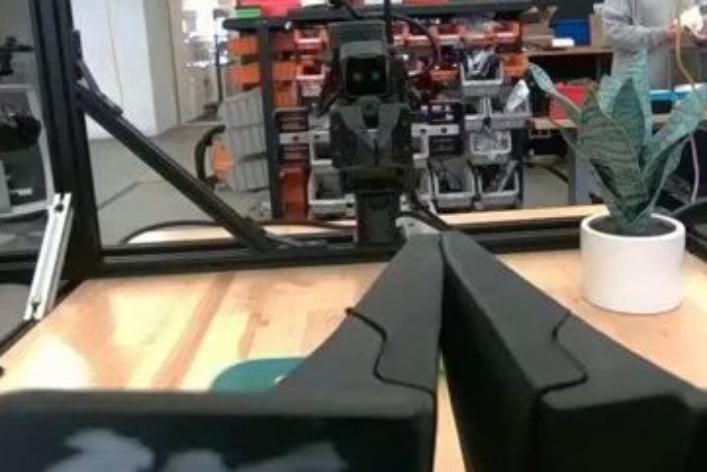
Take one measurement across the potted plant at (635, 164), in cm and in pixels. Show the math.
Actual size ≈ 23.6 cm
Edge pixels: (635, 57), (635, 312)
Size in the image = 312 - 57 = 255 px
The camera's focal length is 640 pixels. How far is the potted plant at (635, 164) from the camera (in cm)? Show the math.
Depth = focal length · actual size / size in the image = 640 · 23.6 / 255 = 59.2 cm
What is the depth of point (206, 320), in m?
0.64
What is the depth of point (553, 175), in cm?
372.2
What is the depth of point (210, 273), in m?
0.77
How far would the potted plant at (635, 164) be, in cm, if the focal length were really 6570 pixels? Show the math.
Depth = focal length · actual size / size in the image = 6570 · 23.6 / 255 = 608.0 cm
